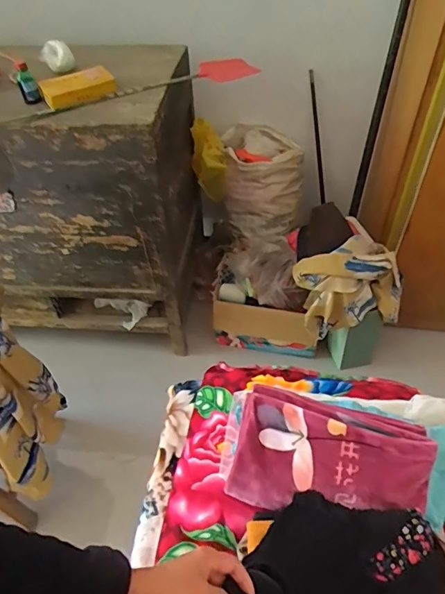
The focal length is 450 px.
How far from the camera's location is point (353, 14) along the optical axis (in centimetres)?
153.7

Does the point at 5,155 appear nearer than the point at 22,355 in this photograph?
No

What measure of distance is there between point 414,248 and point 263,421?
94.5 centimetres

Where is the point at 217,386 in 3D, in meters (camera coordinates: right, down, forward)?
(-0.010, 0.204, 1.013)

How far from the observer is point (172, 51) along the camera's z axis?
1464 millimetres

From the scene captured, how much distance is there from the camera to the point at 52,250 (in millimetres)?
1460

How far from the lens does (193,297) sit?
1804mm

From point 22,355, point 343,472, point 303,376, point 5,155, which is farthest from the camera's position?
point 5,155

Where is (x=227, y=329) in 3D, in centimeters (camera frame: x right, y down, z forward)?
(2.0, 12.2, 169.2)

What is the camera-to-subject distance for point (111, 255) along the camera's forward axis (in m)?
1.444

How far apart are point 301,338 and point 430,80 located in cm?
88.3

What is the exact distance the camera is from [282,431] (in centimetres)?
81.7

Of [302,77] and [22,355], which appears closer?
[22,355]

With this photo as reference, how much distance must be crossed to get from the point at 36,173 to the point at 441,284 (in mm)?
1383

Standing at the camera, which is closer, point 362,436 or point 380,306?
point 362,436

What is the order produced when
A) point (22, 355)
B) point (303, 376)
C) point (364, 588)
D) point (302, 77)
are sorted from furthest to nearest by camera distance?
point (302, 77)
point (22, 355)
point (303, 376)
point (364, 588)

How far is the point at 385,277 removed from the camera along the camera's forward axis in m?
1.467

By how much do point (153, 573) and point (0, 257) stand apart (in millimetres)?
1348

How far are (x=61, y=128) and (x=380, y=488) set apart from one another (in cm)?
111.2

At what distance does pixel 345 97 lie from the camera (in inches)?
71.10

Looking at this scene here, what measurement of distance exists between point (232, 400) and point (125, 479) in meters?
1.588

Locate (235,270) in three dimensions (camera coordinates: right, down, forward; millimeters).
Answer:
(49, -102, 1707)

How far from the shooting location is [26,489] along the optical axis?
1.200 metres
